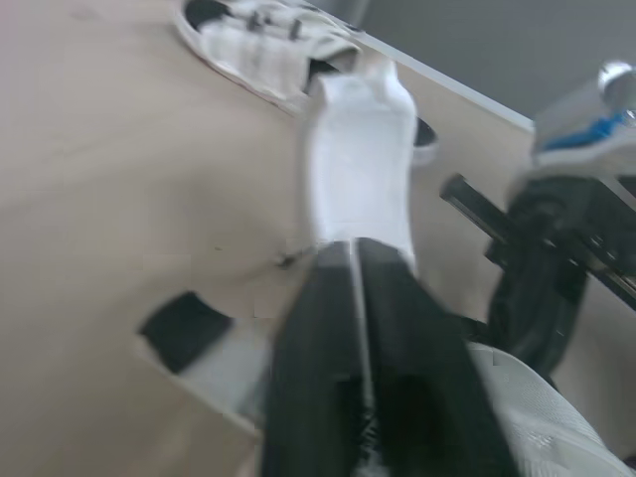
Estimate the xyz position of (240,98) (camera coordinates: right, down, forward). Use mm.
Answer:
(-72, -126, 358)

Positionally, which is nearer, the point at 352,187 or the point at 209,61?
the point at 352,187

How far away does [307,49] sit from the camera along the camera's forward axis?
1.008ft

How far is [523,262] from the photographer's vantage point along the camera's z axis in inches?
7.18

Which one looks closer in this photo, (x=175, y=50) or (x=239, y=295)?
(x=239, y=295)

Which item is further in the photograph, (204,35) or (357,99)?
(204,35)

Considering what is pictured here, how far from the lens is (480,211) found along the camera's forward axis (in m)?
0.20

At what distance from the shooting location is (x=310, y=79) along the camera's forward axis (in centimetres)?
31.2

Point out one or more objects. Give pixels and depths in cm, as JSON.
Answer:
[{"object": "white strap", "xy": [358, 169], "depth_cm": 12.4}]

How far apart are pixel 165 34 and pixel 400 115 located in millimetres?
365

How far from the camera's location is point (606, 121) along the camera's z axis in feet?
0.62

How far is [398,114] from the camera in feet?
0.43

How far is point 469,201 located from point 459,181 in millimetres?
12

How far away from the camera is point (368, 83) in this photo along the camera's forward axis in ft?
0.40

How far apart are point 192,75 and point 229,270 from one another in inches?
9.68

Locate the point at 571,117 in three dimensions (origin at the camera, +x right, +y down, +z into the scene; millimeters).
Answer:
(139, -66, 216)

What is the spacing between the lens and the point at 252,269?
0.20 metres
